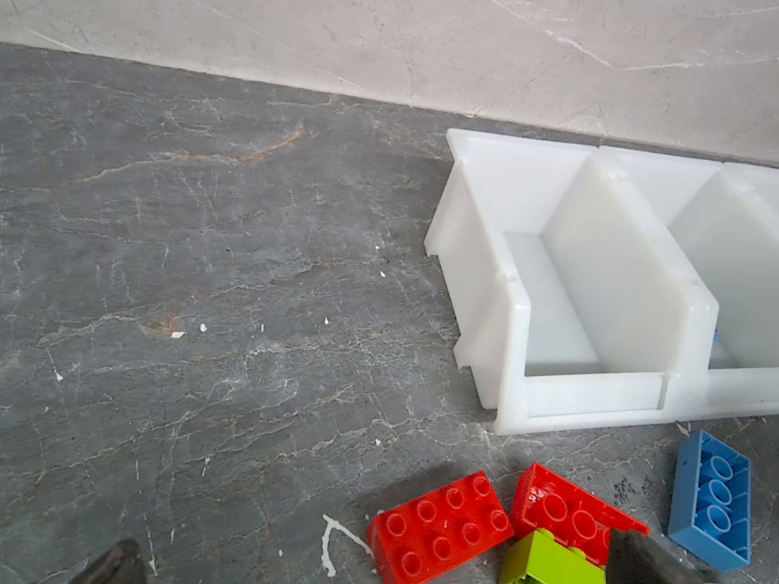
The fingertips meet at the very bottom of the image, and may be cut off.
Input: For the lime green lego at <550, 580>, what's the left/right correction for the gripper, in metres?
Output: right by 0.074 metres
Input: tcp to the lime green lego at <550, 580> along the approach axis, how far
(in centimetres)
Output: approx. 7.1 centimetres
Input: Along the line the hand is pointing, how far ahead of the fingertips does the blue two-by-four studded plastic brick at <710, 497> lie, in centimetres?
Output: approx. 12.6 centimetres
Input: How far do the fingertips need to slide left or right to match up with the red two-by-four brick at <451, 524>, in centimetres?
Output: right by 3.4 centimetres
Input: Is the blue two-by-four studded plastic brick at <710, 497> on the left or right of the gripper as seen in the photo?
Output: right
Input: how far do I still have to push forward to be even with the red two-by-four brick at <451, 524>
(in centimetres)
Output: approx. 9.4 centimetres
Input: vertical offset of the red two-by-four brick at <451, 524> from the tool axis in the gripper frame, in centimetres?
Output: down by 9.8 centimetres
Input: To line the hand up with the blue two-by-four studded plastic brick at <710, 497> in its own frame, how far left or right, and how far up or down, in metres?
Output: right by 0.183 metres, down by 0.119 metres
